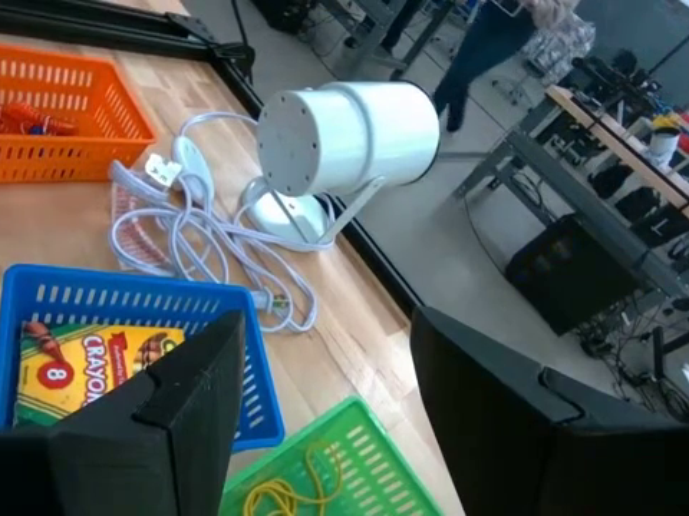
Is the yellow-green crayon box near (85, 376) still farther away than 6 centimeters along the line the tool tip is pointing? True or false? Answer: true
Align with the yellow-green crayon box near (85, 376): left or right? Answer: left
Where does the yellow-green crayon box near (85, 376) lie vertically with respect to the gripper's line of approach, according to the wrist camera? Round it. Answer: 10 centimeters down
